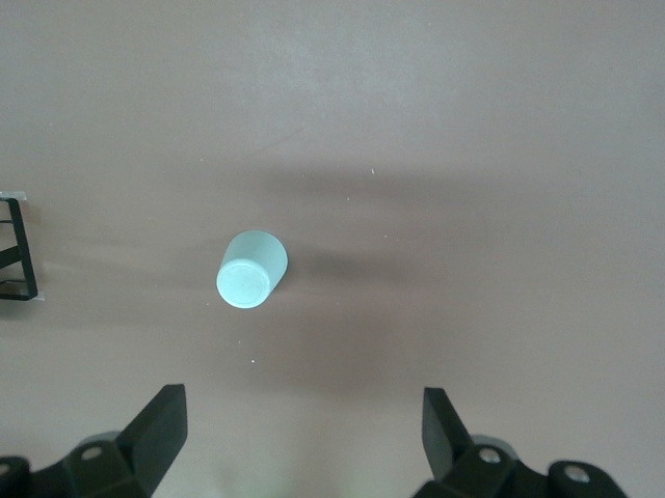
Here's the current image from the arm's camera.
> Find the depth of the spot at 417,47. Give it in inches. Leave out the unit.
16.6
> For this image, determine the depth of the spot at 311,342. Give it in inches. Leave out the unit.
21.1
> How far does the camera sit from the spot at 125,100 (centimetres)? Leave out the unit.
44.5
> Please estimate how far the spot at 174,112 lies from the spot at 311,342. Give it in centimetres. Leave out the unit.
32.7
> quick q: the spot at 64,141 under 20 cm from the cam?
No.
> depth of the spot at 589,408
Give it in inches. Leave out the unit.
22.0
